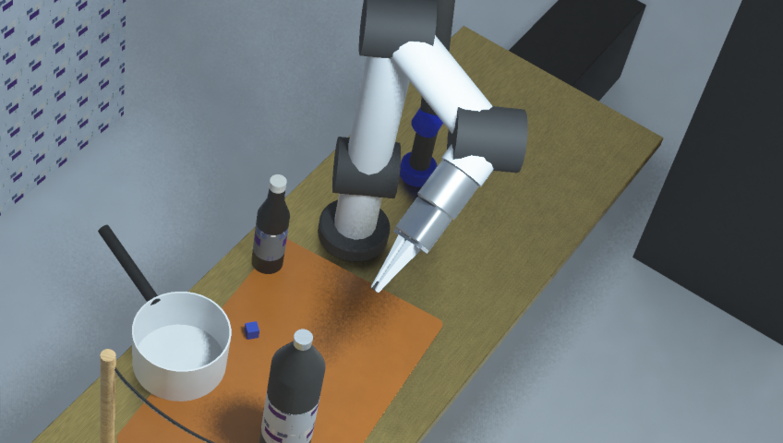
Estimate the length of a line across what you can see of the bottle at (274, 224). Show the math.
Physical size ~ 6.0 cm
Edges: (256, 222), (288, 226)
Size in the image = sqrt((288 - 256)**2 + (226 - 222)**2) = 32 px
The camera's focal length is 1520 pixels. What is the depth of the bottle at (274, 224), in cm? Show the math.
Distance = focal length * physical size / size in the image = 1520 * 6.0 / 32 = 285.0 cm
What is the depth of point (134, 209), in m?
4.052
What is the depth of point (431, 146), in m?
2.986
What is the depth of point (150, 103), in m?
4.307
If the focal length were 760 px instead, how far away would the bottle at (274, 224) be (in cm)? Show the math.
Distance = focal length * physical size / size in the image = 760 * 6.0 / 32 = 142.5 cm
